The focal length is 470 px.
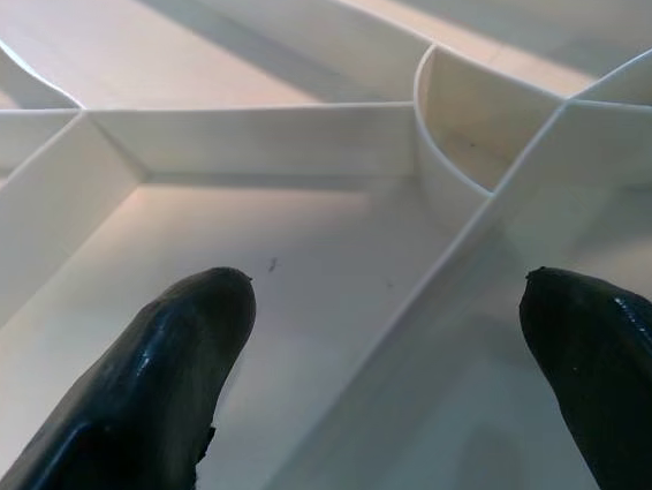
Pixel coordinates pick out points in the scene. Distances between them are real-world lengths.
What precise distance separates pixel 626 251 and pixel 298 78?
0.131 metres

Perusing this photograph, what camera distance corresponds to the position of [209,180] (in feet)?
0.556

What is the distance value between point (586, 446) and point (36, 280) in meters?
0.168

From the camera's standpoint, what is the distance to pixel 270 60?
19.6 centimetres

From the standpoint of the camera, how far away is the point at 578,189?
107mm

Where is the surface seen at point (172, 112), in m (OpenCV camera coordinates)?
(-0.047, -0.041, 0.145)

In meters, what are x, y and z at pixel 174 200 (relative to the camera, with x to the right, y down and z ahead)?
(-0.054, -0.016, 0.170)

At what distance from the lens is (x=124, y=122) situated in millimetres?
153

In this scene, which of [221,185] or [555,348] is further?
[221,185]

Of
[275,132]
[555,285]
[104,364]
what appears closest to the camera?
[104,364]

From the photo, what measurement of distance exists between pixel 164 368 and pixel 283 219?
92mm

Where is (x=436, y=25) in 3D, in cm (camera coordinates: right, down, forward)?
(4.5, -8.9, 18.7)

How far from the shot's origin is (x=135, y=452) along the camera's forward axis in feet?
0.193

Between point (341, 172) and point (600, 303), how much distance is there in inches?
3.67

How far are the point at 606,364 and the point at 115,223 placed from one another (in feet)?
0.522

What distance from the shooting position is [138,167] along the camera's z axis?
0.174 meters

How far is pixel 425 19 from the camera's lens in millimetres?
190

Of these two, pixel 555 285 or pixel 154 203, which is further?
pixel 154 203

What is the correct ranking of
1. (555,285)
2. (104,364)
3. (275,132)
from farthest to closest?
(275,132)
(555,285)
(104,364)

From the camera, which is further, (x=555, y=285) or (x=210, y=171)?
(x=210, y=171)

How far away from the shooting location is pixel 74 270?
0.167m

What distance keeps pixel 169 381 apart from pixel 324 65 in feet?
0.491

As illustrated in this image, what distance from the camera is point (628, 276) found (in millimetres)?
118
